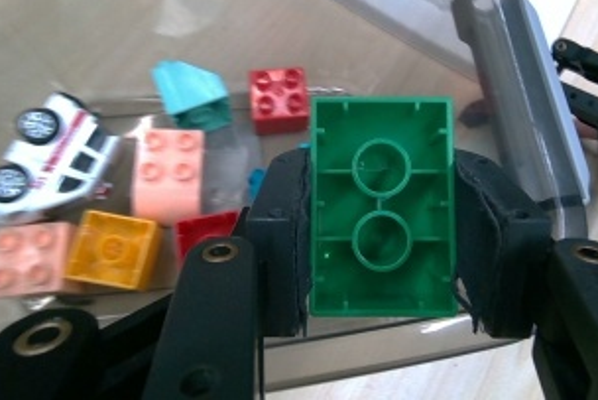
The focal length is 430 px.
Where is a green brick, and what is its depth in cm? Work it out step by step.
Position in the image: (382, 203)
Edge pixels: (382, 97), (382, 316)
Size in pixels = 316 - 97 = 219 px
Actual size ≈ 5.0 cm
Depth = focal length × actual size / size in pixels = 430 × 5.0 / 219 = 9.8 cm
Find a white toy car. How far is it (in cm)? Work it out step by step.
Position in the image: (48, 148)
Edge pixels: (27, 215), (83, 109)
Size in pixels = √((83 - 27)² + (215 - 109)²) = 120 px
Actual size ≈ 5.3 cm
Depth = focal length × actual size / size in pixels = 430 × 5.3 / 120 = 19.0 cm
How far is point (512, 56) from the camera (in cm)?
14.6
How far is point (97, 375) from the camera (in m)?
0.061
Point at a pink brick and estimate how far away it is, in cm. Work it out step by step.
Position in the image: (168, 172)
Edge pixels: (165, 223), (169, 129)
Size in pixels = √((169 - 165)² + (223 - 129)²) = 94 px
Actual size ≈ 4.8 cm
Depth = focal length × actual size / size in pixels = 430 × 4.8 / 94 = 22.0 cm
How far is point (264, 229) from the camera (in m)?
0.078
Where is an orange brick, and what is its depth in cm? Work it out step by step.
Position in the image: (111, 249)
Edge pixels: (107, 286), (122, 214)
Size in pixels = √((122 - 107)² + (286 - 214)²) = 74 px
Actual size ≈ 3.3 cm
Depth = focal length × actual size / size in pixels = 430 × 3.3 / 74 = 19.2 cm
